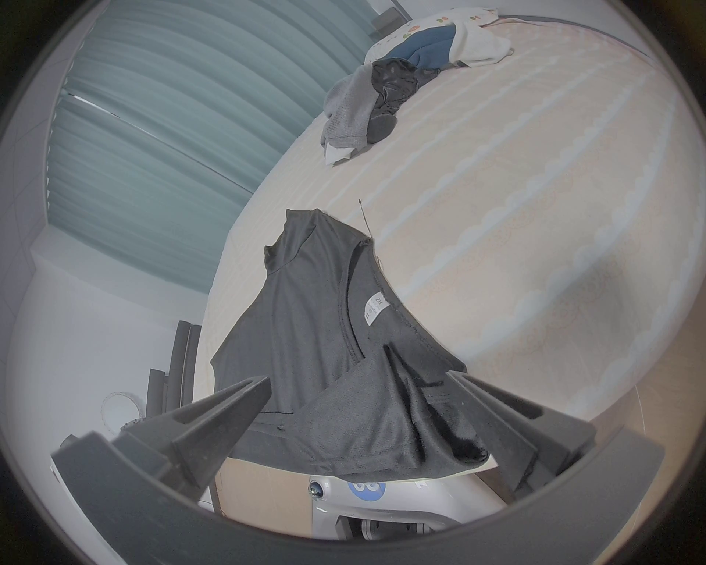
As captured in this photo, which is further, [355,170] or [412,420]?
[355,170]

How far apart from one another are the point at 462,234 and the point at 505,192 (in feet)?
0.194

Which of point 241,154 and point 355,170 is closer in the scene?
point 355,170

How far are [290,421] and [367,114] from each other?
1.640 ft

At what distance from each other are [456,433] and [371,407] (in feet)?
0.225

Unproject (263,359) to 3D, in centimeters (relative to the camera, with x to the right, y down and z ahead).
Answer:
(-15.7, 13.4, 30.2)

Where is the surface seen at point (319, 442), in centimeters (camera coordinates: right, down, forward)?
(-3.2, 15.6, 15.2)

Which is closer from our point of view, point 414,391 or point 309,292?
point 414,391

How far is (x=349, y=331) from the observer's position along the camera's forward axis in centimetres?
20.3

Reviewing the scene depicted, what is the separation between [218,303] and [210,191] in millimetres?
1212

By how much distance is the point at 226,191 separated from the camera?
134.9 cm

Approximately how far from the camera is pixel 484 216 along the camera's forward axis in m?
0.146

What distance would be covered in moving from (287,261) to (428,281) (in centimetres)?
27.6

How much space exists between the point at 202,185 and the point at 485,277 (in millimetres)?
1939

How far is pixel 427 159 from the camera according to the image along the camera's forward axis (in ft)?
0.707

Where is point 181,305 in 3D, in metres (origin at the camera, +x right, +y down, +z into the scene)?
(-2.133, 0.285, 1.869)

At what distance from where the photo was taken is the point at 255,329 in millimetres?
357

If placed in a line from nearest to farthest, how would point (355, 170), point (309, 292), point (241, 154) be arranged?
point (309, 292) → point (355, 170) → point (241, 154)

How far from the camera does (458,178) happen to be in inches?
6.92

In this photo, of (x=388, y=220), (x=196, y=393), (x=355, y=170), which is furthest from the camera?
(x=196, y=393)

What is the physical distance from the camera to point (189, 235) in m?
1.535

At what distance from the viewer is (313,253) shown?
30.4cm

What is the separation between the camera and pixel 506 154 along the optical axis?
14.2cm
